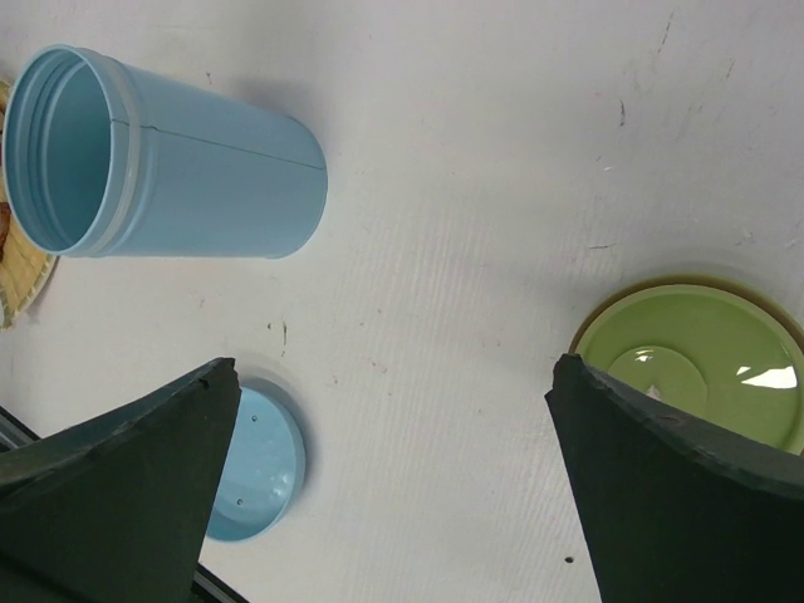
**Question:** As the camera sees it, on which side, left or right, is the green lid at pixel (684,336) free to be touched without a sideways swipe also catching the light-blue cylinder at pixel (158,170)?
**Answer:** right

**Question:** After mirroring the image left-to-right, is the green lid at pixel (684,336) on the right or left side?
**Answer:** left

**Question:** Suppose the light-blue cylinder at pixel (158,170) and the blue lid at pixel (261,480) traded spots. Would the light-blue cylinder at pixel (158,170) then be farther from the camera than the blue lid at pixel (261,480)?
**Answer:** yes

